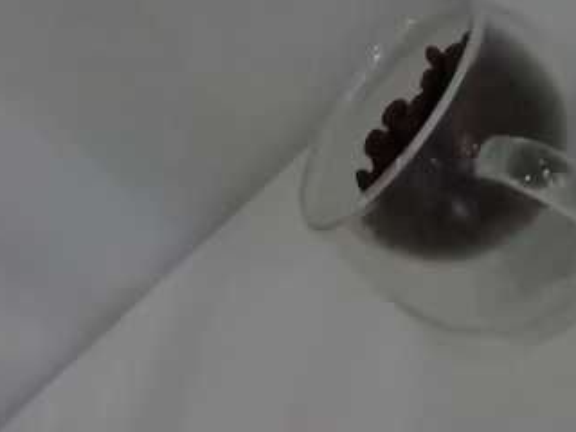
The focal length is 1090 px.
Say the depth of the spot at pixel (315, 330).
I'd say 49.2 cm.
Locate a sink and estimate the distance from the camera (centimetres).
I don't see the sink anywhere in the frame.
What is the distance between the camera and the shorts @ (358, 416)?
No shorts in view, so I can't say.
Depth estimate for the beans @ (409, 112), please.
Somewhere near 30.7 cm.
